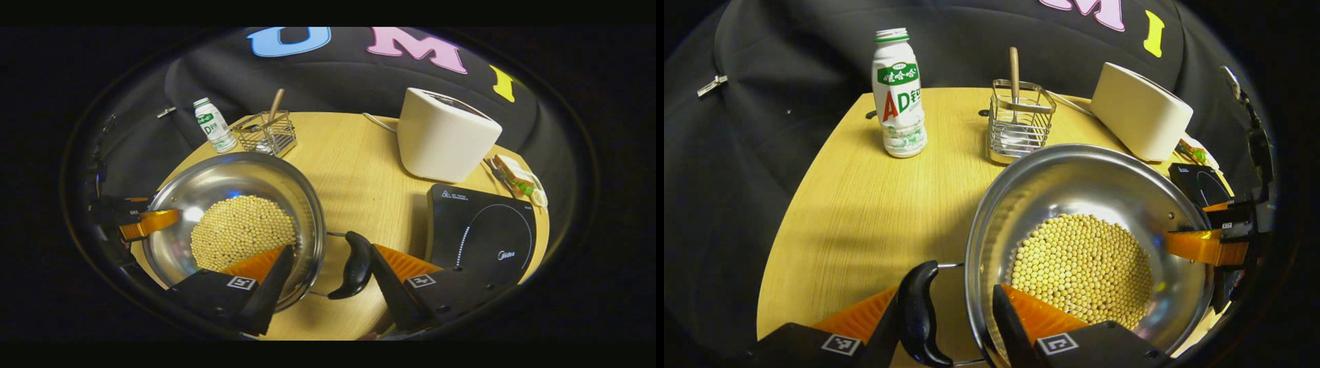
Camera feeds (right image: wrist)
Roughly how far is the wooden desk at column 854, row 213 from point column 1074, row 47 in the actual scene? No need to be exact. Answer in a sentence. The wooden desk at column 854, row 213 and point column 1074, row 47 sit about 77 cm from each other.
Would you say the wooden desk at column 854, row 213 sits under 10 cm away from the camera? no
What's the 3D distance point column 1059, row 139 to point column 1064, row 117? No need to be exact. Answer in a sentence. The distance separating point column 1059, row 139 and point column 1064, row 117 is roughly 11 cm.
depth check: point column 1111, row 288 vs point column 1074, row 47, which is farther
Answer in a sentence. In terms of distance to the camera, between point column 1111, row 288 and point column 1074, row 47 the larger belongs to point column 1074, row 47.
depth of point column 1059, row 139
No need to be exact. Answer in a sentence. Point column 1059, row 139 lies at roughly 39 cm from the camera.
